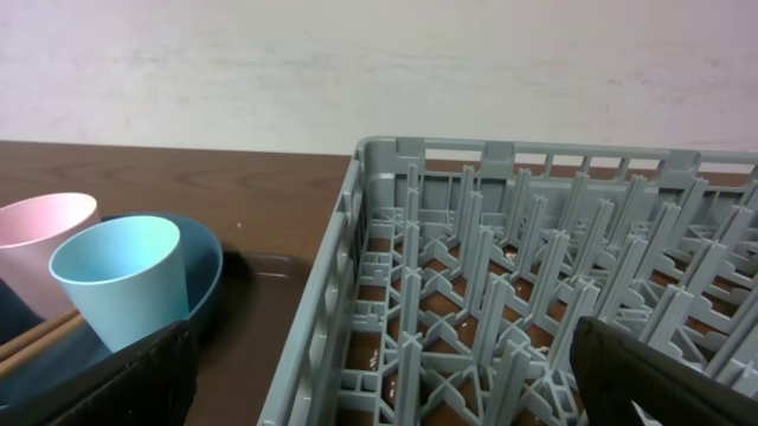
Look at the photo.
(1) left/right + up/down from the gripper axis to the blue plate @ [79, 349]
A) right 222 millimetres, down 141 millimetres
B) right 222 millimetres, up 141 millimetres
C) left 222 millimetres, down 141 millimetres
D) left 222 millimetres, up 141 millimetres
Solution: C) left 222 millimetres, down 141 millimetres
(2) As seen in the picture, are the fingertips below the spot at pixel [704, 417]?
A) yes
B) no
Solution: B) no
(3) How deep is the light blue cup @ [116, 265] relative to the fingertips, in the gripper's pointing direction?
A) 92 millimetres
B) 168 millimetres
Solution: B) 168 millimetres
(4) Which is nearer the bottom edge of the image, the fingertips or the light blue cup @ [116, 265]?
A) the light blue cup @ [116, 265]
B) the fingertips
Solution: B) the fingertips
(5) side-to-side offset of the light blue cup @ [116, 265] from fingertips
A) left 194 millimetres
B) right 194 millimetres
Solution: A) left 194 millimetres
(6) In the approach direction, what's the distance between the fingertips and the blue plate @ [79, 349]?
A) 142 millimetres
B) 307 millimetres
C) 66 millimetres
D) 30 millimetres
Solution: A) 142 millimetres
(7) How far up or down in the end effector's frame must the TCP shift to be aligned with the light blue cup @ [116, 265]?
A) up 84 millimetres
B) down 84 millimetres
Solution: B) down 84 millimetres
